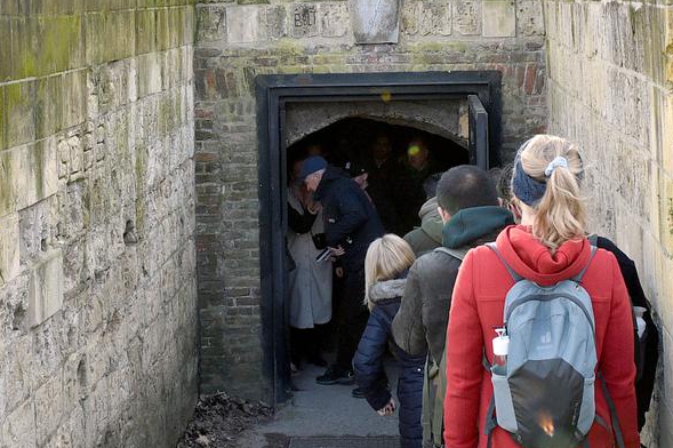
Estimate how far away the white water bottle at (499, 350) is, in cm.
360.5
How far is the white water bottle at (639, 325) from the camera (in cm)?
426.2
